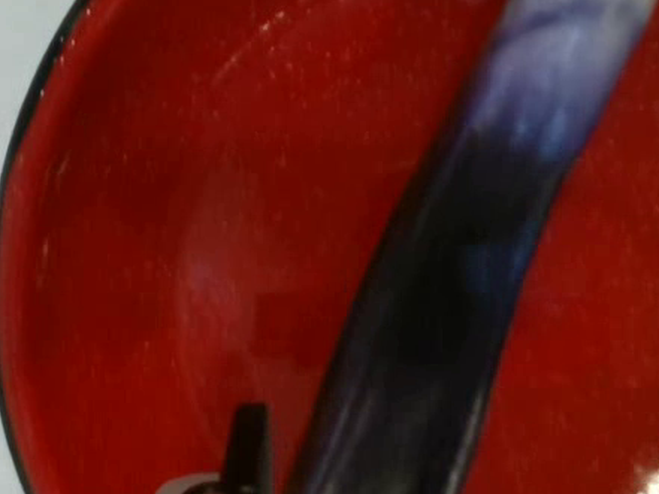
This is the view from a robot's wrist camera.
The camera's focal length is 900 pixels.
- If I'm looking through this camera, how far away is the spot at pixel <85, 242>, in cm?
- That's 22.6 centimeters.
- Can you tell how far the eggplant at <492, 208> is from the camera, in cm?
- It's about 20.9 centimeters away.
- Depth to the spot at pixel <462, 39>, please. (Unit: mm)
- Close to 232 millimeters.
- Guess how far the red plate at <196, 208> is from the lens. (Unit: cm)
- The camera is 23.8 centimeters from the red plate at <196, 208>.
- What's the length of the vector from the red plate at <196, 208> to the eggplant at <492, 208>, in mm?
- I get 78 millimeters.
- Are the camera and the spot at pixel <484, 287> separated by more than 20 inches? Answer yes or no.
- no
